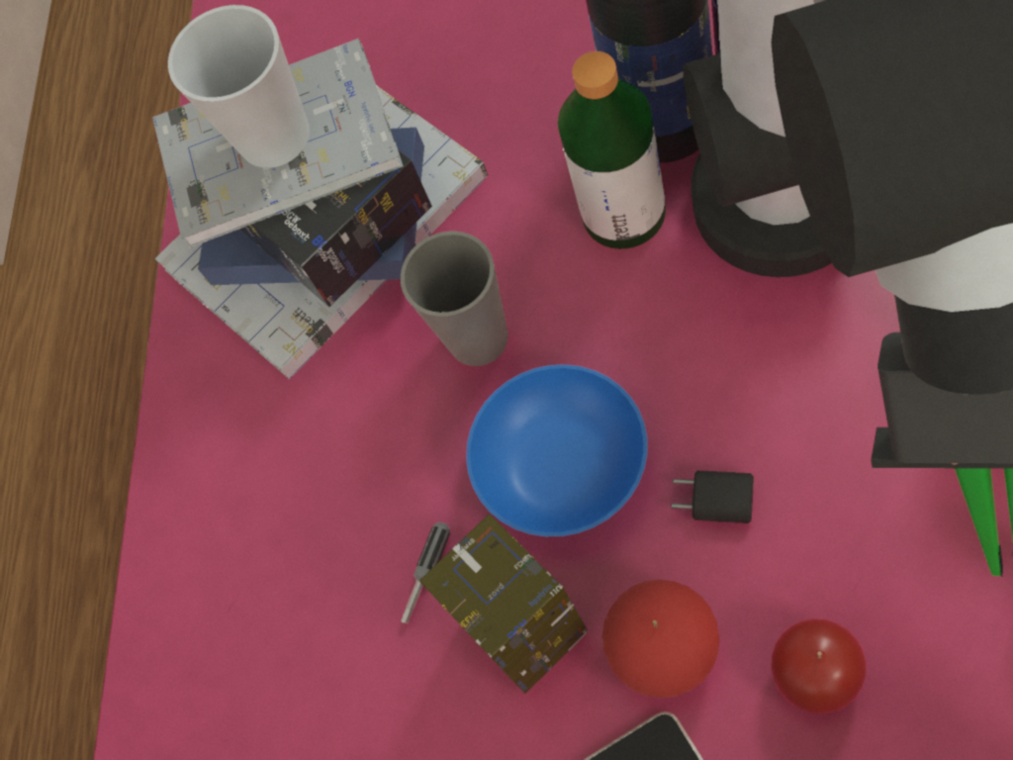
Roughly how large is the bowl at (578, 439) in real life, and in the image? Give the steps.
Physical size ≈ 13.4 cm
Edge pixels: (475, 491), (638, 410)
Size in the image = √((638 − 475)² + (491 − 410)²) = 182 px
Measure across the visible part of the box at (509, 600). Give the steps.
Physical size ≈ 6.2 cm
Edge pixels: (472, 637), (543, 568)
Size in the image = √((543 − 472)² + (637 − 568)²) = 99 px
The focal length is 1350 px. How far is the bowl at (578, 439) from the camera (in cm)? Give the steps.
Depth = focal length × physical size ÷ size in the image = 1350 × 13.4 ÷ 182 = 99.4 cm
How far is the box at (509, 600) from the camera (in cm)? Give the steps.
Depth = focal length × physical size ÷ size in the image = 1350 × 6.2 ÷ 99 = 84.5 cm
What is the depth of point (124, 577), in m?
1.048
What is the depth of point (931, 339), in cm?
56.3
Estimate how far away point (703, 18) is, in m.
0.977
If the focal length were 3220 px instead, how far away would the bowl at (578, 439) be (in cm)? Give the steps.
Depth = focal length × physical size ÷ size in the image = 3220 × 13.4 ÷ 182 = 237.1 cm
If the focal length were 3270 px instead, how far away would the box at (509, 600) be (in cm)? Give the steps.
Depth = focal length × physical size ÷ size in the image = 3270 × 6.2 ÷ 99 = 204.8 cm
